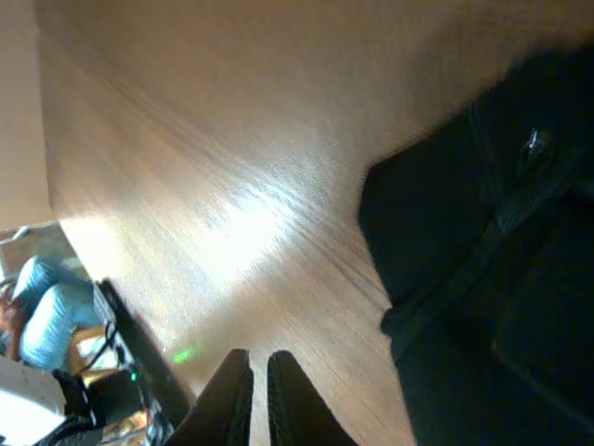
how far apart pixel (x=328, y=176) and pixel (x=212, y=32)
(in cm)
about 16.7 cm

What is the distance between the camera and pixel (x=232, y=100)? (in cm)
about 32.4 cm

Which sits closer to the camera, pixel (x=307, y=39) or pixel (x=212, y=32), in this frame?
pixel (x=307, y=39)

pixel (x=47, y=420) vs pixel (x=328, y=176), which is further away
pixel (x=47, y=420)

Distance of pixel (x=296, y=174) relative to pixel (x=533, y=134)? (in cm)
about 17.3 cm

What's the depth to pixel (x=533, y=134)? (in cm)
about 13.1 cm

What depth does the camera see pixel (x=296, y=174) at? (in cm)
about 28.7 cm

